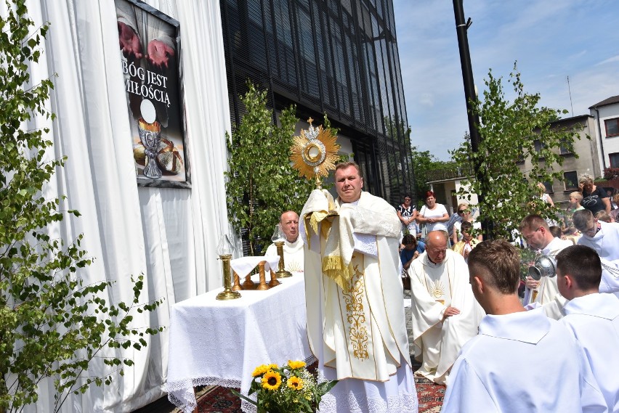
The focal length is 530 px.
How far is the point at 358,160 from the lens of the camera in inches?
663

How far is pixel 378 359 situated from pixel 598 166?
49.1 meters

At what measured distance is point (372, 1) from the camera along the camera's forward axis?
1917 cm

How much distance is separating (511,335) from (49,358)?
7.68 feet

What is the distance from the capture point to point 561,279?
2.63 meters

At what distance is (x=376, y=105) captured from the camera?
18000 mm

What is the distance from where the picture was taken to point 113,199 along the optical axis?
507cm

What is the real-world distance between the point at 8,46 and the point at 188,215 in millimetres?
3822

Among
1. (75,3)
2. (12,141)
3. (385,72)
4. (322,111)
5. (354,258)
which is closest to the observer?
(12,141)

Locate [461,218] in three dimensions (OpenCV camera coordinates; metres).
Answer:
(2.72, 0.21, 9.52)

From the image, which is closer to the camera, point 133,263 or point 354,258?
point 354,258

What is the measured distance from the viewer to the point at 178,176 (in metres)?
6.28

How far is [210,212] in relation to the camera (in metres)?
6.68

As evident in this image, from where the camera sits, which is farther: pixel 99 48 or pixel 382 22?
pixel 382 22

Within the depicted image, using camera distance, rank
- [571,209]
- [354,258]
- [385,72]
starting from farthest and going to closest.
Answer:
[385,72] → [571,209] → [354,258]

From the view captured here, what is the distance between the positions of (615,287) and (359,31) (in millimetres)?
14352

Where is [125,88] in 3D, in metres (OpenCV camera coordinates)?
(-1.92, -1.23, 5.55)

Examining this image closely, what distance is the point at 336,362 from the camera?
4.09m

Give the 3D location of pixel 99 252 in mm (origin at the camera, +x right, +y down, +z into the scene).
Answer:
(-1883, 411, 4789)

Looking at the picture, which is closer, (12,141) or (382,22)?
(12,141)

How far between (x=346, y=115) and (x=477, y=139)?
842 cm

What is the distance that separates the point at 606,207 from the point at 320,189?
22.8 feet

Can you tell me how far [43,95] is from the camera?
9.30 ft
